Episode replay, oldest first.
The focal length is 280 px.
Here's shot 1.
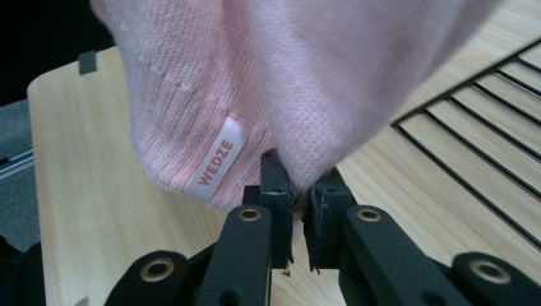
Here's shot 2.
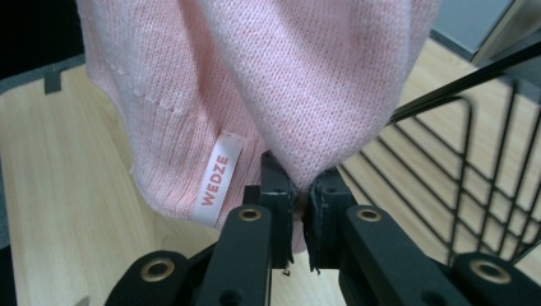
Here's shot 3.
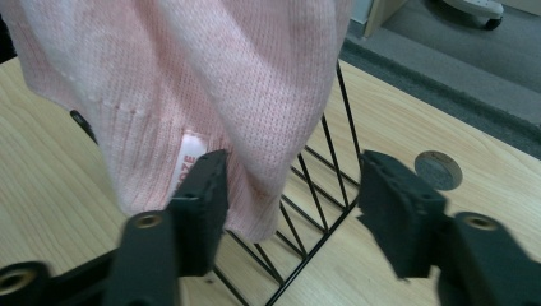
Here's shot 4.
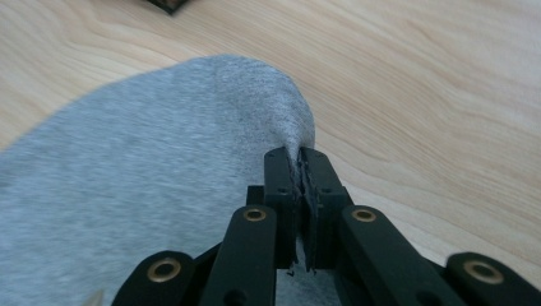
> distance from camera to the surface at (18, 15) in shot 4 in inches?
About 8.2 in from the camera.
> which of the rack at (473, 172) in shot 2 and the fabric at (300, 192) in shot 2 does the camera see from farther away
I think the rack.
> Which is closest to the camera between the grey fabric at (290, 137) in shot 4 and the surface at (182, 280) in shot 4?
It's the surface at (182, 280) in shot 4.
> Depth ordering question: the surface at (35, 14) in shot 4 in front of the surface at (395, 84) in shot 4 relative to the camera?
no
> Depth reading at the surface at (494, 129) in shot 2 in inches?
Around 13.3 in.
